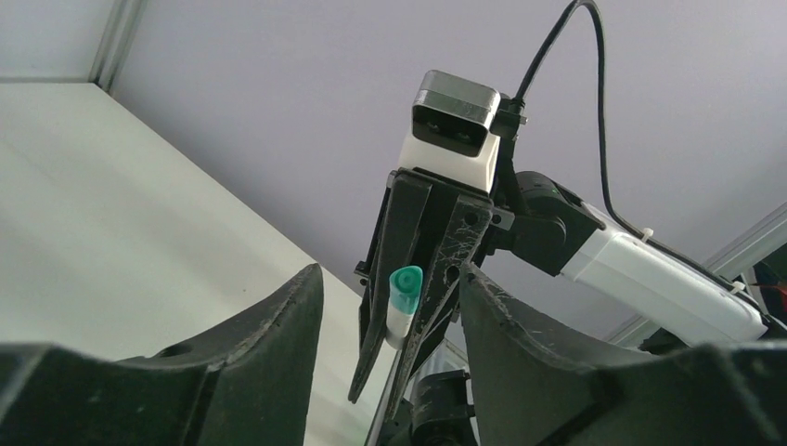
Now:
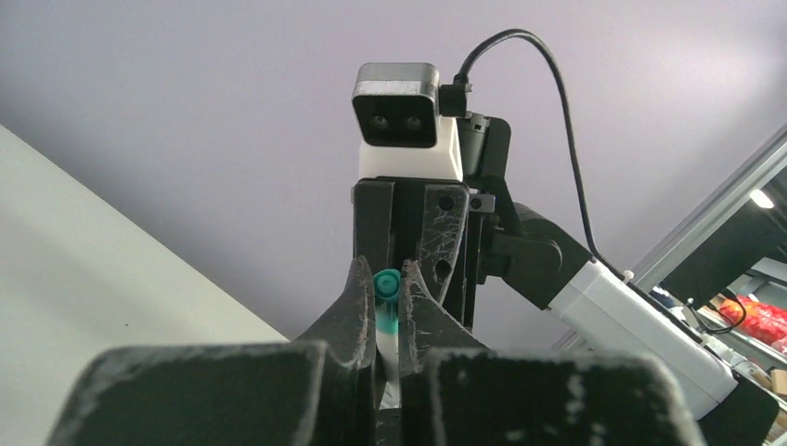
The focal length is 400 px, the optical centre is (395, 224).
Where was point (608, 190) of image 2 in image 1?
[646, 151]
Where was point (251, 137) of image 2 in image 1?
[295, 121]
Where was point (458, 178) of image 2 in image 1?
moved
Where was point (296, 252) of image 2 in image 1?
[343, 222]
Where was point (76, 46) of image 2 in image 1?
[148, 55]
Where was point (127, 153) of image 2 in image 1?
[197, 143]
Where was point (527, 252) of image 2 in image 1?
moved
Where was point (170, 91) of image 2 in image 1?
[224, 86]
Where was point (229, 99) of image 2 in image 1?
[274, 89]
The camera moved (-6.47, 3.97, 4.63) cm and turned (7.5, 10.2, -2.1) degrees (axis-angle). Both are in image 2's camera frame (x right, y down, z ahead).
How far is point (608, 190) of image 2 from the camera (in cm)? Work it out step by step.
In image 1: (646, 151)
Lens distortion: small
Without the rotation = (646, 151) rotated by (-7.5, -10.2, 2.1) degrees = (555, 215)
Shift in x = 555 - 608 = -53 px
Pixels from centre = 555 - 395 = 160 px
Depth = (focal length * move right - pixels from centre * move ahead) / shift = (400 * (-6.47) - 160 * 4.63) / (-53) = (-2588 - 740.8) / (-53) = -3328.8 / (-53) = 62.8 cm
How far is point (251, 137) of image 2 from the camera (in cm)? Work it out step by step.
In image 1: (295, 121)
Lens distortion: small
Without the rotation = (295, 121) rotated by (-7.5, -10.2, 2.1) degrees = (222, 166)
Shift in x = 222 - 251 = -29 px
Pixels from centre = 222 - 395 = -173 px
Depth = (focal length * move right - pixels from centre * move ahead) / shift = (400 * (-6.47) - (-173) * 4.63) / (-29) = (-2588 - (-800.99)) / (-29) = -1787.01 / (-29) = 61.6 cm
